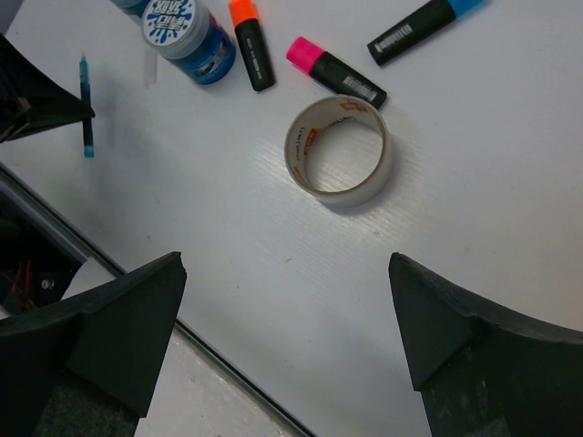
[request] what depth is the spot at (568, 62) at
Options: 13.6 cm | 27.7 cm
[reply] 27.7 cm
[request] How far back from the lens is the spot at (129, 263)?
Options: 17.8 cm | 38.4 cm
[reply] 38.4 cm
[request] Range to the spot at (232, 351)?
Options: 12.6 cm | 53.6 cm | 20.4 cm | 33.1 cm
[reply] 33.1 cm
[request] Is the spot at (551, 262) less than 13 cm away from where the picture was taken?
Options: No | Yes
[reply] No
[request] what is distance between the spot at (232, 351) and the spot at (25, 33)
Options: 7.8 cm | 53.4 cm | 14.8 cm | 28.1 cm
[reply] 53.4 cm
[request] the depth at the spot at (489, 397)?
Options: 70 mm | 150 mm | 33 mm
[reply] 70 mm
